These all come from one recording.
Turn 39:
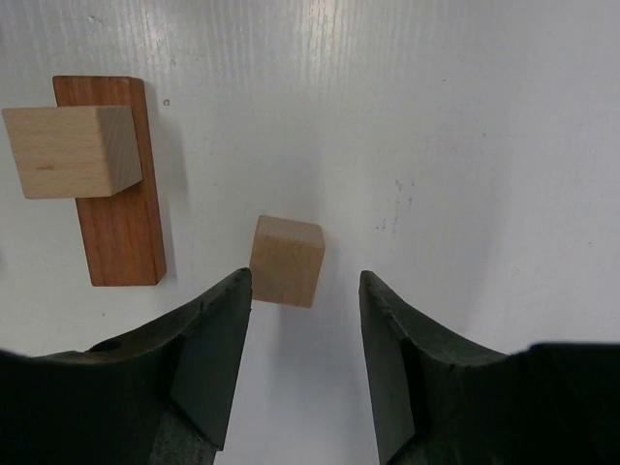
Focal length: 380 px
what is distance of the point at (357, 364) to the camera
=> 211 mm
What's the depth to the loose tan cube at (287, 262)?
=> 157 mm
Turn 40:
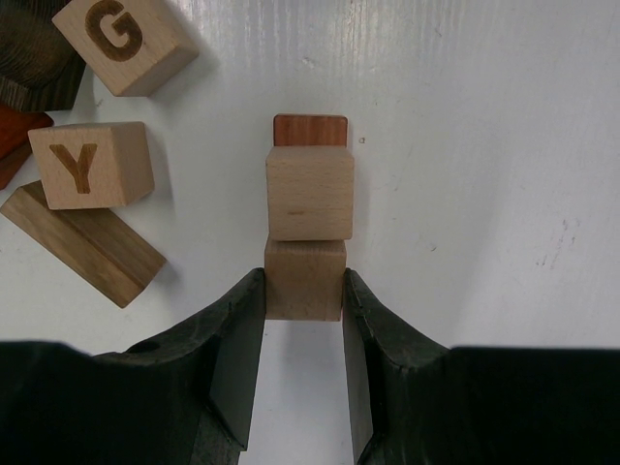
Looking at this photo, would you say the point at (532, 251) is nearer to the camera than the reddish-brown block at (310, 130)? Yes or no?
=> No
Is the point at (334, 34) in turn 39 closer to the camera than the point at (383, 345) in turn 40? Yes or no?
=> No
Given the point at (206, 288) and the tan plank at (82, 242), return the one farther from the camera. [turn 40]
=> The point at (206, 288)
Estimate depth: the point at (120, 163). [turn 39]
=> 137 mm
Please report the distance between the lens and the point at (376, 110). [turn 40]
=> 164 mm
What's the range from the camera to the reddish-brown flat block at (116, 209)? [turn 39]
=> 161 mm
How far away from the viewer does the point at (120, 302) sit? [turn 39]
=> 190 mm
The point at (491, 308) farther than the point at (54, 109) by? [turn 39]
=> 86 mm
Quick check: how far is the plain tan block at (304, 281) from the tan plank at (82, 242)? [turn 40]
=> 89 mm
